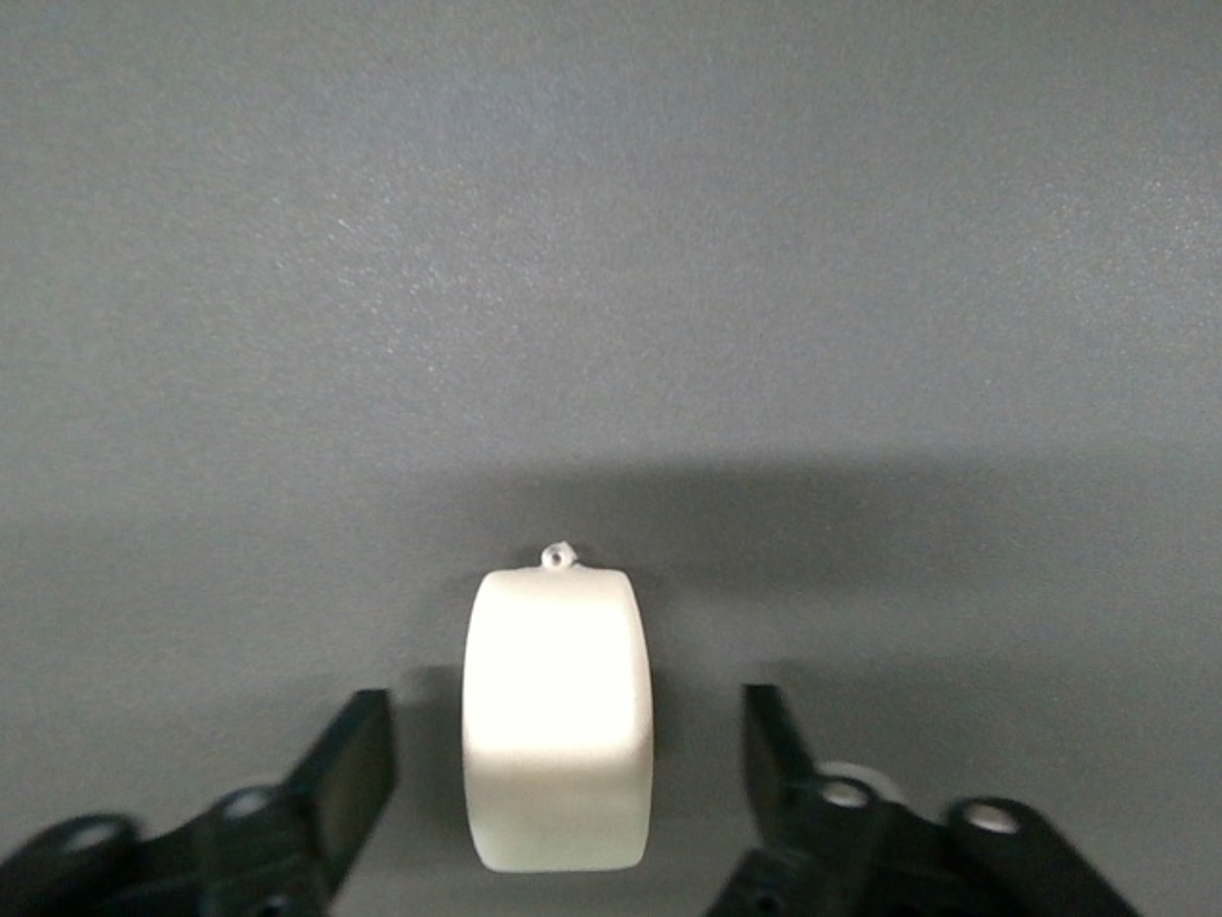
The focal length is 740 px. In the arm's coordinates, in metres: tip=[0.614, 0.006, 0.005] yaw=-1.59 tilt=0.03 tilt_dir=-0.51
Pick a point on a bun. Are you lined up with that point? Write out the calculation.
Bun: at (558, 715)
Spot straight below the gripper: (570, 746)
Gap right in the image ~ 0.000 m
Gap up in the image ~ 0.020 m
Image right, in the arm's axes = (cos(yaw), sin(yaw)) = (cos(-1.59), sin(-1.59)) = (-0.019, -1.000)
Image up, in the arm's axes = (-sin(yaw), cos(yaw)) = (1.000, -0.019)
Move = gap right * image right + gap up * image up = 0.000 * (-0.019, -1.000) + 0.020 * (1.000, -0.019) = (0.020, 0.000) m
Goal = tip + move = (0.614, 0.006) + (0.020, 0.000) = (0.634, 0.006) m
Length of the move = sqrt(0.020**2 + 0.000**2) = 0.02000 m
Lined up (within 0.02 m)? 0.02000 >= 0.02, so no
